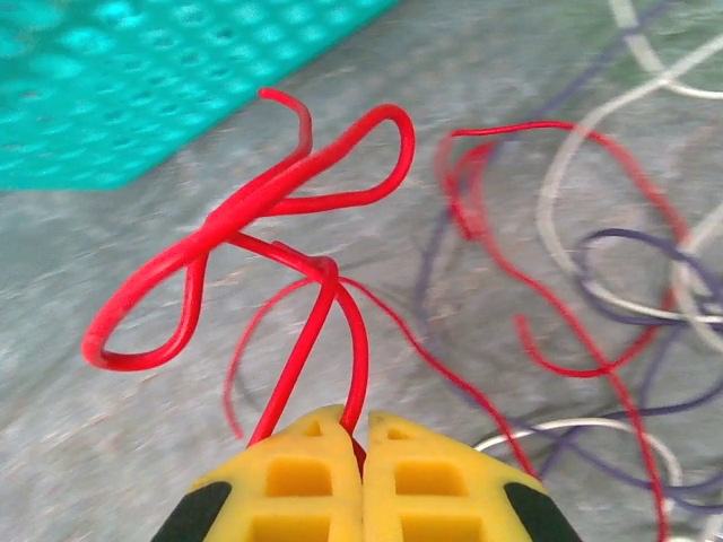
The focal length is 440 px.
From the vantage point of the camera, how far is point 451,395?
0.456ft

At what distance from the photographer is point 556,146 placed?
139 millimetres

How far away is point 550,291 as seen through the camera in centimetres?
13.4

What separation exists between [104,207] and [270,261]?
0.287ft

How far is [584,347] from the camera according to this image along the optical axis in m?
0.13

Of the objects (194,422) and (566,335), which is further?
(194,422)

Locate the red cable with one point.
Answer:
(282, 192)

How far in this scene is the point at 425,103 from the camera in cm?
15.3

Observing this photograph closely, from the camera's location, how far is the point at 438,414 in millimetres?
139

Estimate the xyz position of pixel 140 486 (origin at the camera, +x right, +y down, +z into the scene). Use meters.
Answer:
(-0.088, 0.085, 0.170)

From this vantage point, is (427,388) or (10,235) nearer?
(427,388)

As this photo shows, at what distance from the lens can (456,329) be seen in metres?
0.14

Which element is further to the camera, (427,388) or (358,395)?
(427,388)

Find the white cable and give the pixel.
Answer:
(545, 203)

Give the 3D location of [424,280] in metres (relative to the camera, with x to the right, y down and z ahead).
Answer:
(0.019, 0.004, 0.146)

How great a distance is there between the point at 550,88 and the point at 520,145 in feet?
0.07

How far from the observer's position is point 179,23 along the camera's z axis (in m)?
0.11

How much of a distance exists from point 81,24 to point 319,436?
0.10m

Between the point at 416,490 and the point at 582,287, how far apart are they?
87 mm
